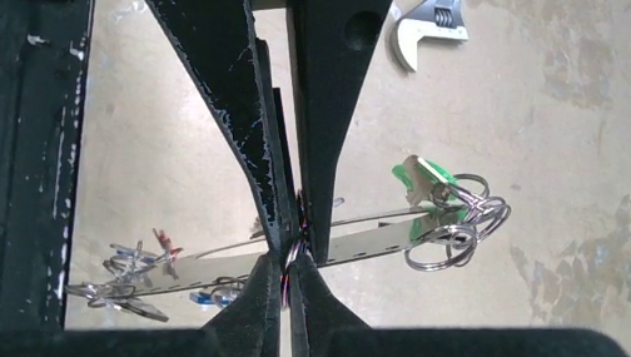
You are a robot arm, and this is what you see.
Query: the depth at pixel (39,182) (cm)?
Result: It's roughly 37.8 cm from the lens.
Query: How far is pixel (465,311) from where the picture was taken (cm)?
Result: That's 47.3 cm.
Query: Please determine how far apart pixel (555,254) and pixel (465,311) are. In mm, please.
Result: Approximately 106 mm.
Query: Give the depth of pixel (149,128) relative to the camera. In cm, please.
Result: Maybe 40.6 cm.
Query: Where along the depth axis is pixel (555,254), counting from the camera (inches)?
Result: Depth: 19.9 in.
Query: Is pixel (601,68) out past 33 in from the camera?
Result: no
